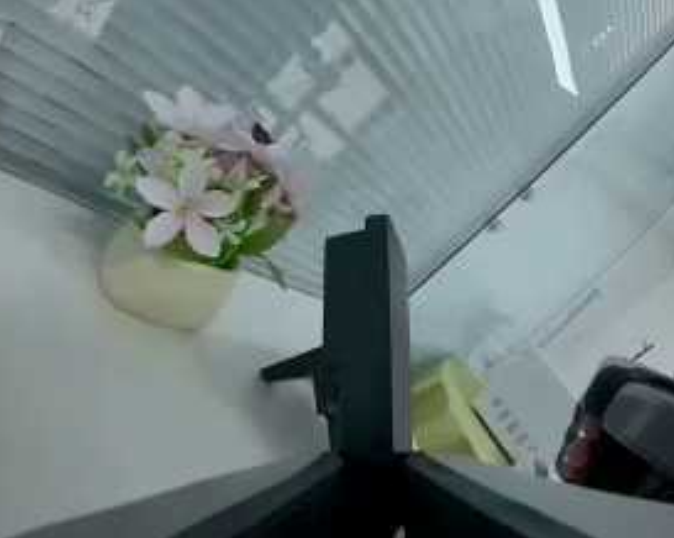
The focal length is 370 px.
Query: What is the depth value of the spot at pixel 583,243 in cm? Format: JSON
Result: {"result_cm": 105.3}
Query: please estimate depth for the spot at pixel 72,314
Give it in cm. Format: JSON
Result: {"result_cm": 26.7}
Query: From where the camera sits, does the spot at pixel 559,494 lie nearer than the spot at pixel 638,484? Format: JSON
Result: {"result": true}
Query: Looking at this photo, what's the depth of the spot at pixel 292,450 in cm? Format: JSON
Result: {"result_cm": 33.8}
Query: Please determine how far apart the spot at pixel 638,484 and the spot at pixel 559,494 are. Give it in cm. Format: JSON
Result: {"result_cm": 15.5}
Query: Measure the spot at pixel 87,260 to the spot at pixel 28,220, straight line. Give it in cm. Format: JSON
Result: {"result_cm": 6.5}
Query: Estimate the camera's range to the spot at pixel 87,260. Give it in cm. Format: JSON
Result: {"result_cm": 31.7}
